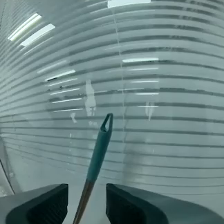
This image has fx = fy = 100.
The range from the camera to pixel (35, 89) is 24.0 centimeters.
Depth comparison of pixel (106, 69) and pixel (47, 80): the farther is pixel (47, 80).
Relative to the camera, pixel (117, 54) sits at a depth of 19.2 centimeters.
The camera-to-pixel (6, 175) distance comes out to 29.8 centimeters.
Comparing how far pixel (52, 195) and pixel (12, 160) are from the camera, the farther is pixel (12, 160).
